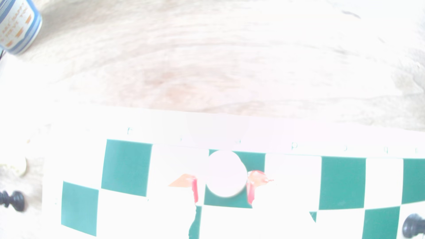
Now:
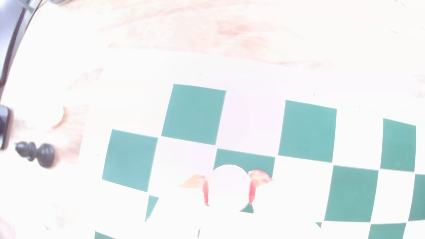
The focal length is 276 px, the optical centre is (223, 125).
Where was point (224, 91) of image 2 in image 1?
[151, 145]
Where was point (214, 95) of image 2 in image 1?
[142, 148]
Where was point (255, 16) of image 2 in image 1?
[180, 60]
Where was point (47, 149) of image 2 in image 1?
[18, 196]
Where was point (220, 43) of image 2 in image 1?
[147, 94]
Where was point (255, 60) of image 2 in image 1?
[179, 109]
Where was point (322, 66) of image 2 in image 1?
[249, 108]
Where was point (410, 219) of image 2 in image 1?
out of view
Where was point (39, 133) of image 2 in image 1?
[10, 182]
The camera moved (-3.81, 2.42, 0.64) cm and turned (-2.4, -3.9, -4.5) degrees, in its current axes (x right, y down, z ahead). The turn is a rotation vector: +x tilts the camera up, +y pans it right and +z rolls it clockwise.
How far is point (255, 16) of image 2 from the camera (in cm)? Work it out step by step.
Same point in image 1: (180, 60)
Lens distortion: too large to triangulate
Depth by eye ~ 19.2 cm
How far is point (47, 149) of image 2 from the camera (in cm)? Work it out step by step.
Same point in image 1: (18, 196)
Lens distortion: too large to triangulate
Depth by eye ~ 17.1 cm
